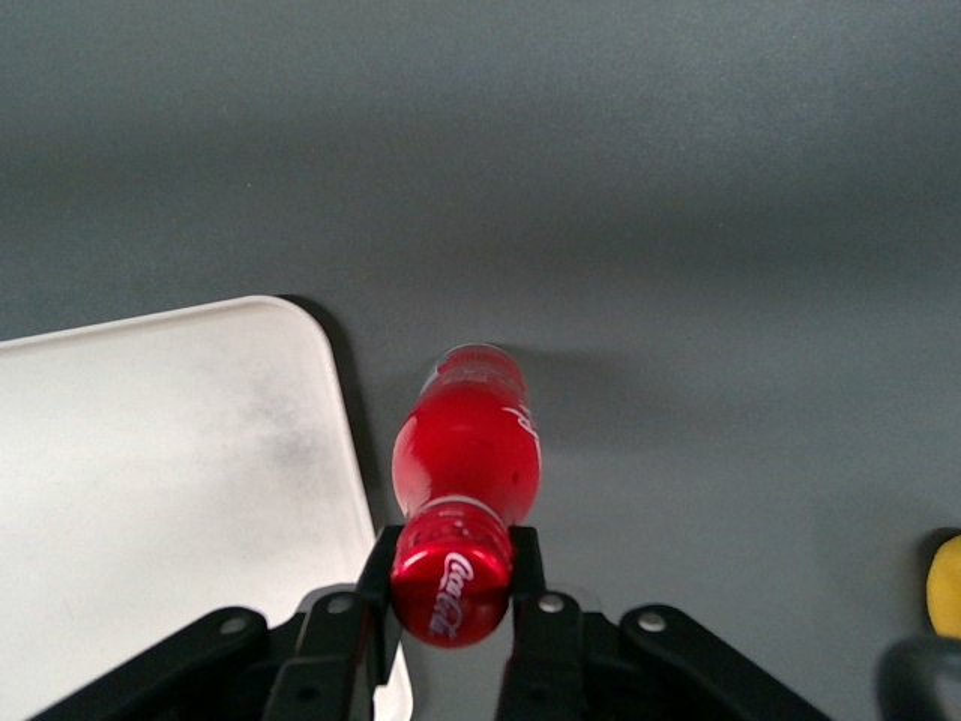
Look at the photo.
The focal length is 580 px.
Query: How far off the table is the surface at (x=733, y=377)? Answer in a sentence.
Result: Measured up from the table, the surface at (x=733, y=377) is at 0.0 cm.
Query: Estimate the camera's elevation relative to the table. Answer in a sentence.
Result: The camera is 29.1 cm above the table.
